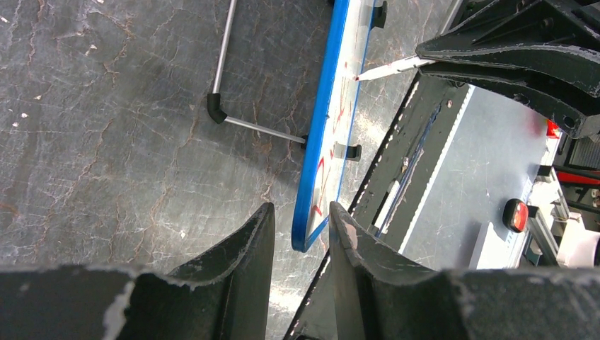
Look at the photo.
If a wiper moved leftward across the whole photo, which would it pass later, the metal prop leg at (217, 113) or the white marker at (413, 61)?
a) the metal prop leg b) the white marker

a

Would a small rightward shift of the gripper, as seen by the wrist camera, take it away from or toward the white marker at (413, 61)?
a) away from b) toward

b

